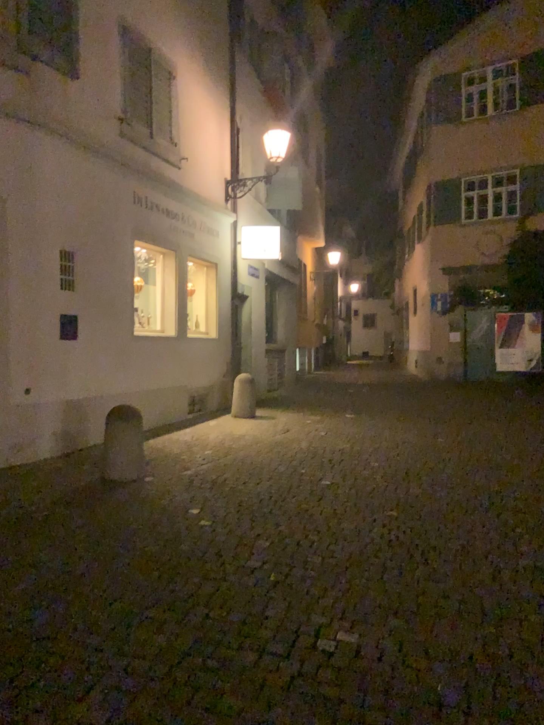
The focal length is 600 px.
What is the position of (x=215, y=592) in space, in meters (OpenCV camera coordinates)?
(-0.31, 1.33, 3.38)

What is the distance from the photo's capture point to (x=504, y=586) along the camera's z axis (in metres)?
3.54

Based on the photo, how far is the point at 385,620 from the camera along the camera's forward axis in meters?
3.11

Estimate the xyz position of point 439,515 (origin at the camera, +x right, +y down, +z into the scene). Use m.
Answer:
(1.33, 1.27, 4.77)

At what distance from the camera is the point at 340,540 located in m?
4.22

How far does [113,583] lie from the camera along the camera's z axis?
11.4ft

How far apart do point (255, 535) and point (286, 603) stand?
1031mm

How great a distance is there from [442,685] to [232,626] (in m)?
1.02

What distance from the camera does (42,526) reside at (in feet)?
14.0

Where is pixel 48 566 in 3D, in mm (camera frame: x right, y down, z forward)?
(-1344, 1279, 3641)

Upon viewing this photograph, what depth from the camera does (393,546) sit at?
4125mm

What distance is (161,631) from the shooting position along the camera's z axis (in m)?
2.94

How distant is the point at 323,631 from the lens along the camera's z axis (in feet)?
9.76

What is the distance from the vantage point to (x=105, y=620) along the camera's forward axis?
9.95ft
